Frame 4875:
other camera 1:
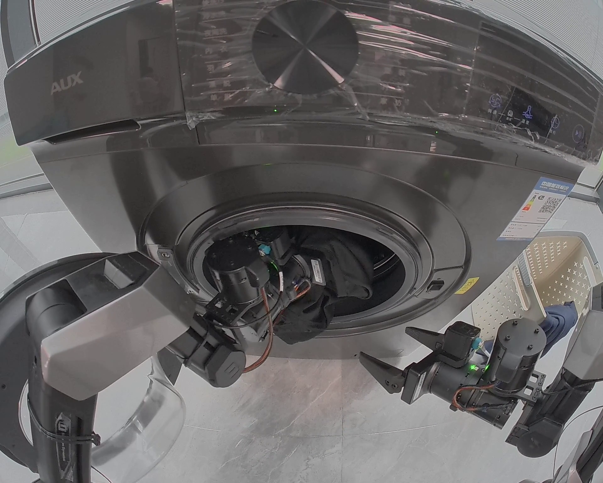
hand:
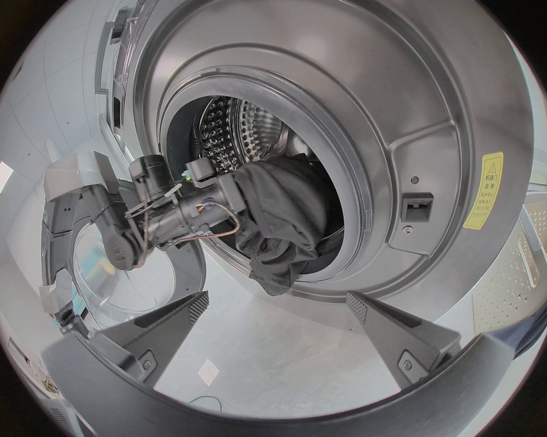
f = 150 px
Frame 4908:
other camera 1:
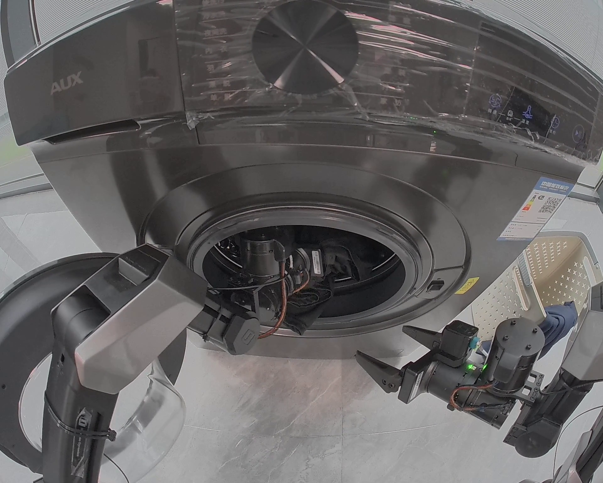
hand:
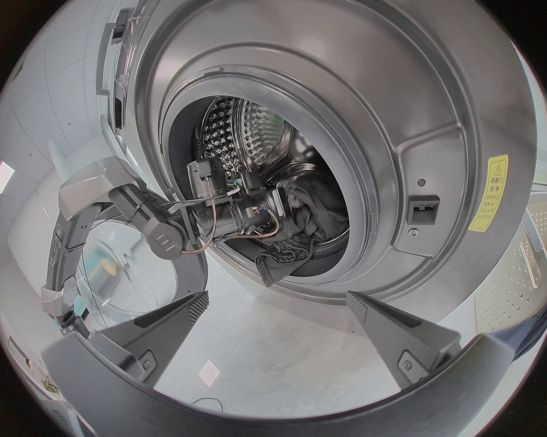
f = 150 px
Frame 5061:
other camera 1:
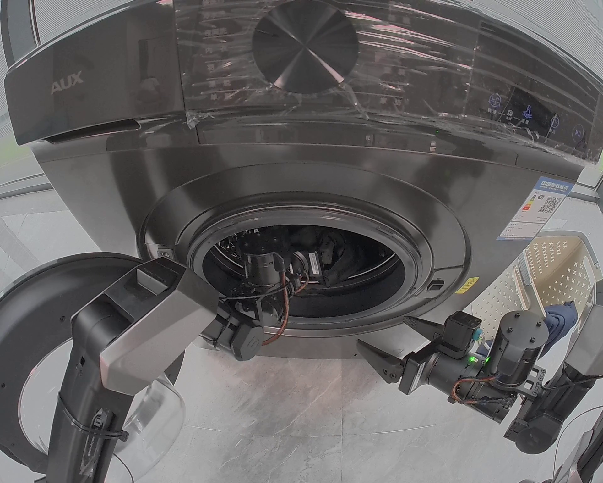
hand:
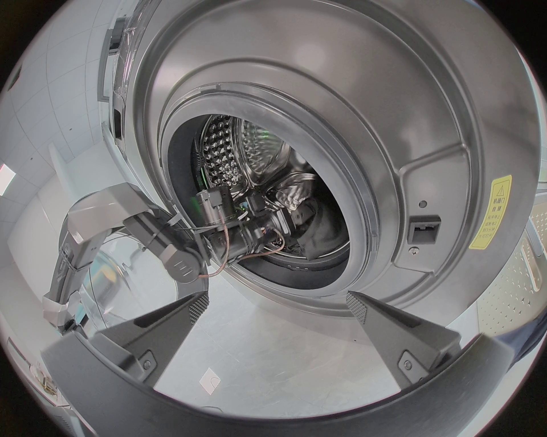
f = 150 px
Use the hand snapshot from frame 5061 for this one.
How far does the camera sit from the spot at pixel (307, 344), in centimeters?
Looks like 39 cm.
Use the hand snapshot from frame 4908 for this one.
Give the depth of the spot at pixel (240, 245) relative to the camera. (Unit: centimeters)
Estimated at 34 cm.
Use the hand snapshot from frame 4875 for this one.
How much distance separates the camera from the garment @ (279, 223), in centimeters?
It's roughly 17 cm from the lens.
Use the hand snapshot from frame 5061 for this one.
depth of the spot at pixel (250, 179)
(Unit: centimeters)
Maybe 53 cm.
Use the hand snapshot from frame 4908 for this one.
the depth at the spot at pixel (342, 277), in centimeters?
The camera is 17 cm from the spot at pixel (342, 277).
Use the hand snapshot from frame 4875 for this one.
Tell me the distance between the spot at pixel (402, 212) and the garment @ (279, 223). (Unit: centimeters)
I'd say 12 cm.
